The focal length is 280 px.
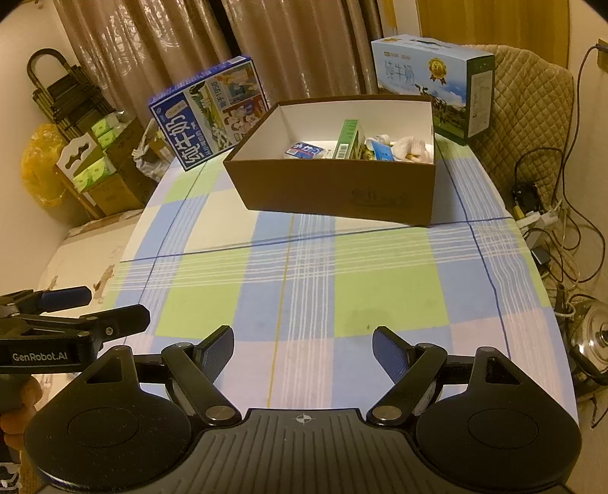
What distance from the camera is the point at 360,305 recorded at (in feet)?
1.205

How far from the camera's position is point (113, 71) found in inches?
48.93

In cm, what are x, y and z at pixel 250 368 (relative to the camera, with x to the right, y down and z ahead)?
(-6.8, 13.6, 34.6)

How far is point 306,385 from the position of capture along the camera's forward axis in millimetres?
317

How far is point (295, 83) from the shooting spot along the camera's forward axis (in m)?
1.390

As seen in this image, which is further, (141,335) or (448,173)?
(448,173)

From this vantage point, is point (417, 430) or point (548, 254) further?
point (548, 254)

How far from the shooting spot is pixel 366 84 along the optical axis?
1.285 metres

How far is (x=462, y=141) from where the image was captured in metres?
0.502

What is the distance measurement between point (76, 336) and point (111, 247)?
1265 millimetres

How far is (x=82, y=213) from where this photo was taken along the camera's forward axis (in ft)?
4.245

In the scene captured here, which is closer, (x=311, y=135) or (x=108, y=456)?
(x=108, y=456)

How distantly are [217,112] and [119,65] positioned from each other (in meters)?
1.438

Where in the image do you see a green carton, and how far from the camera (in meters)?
(348, 139), 0.486 meters

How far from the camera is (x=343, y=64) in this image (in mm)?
1241

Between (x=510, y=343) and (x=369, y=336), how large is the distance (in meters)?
0.186

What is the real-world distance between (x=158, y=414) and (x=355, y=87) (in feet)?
5.402

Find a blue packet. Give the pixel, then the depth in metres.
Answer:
[304,150], 0.562 metres

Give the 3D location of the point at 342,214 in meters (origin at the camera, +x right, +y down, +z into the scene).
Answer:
(0.063, -0.081, 0.461)
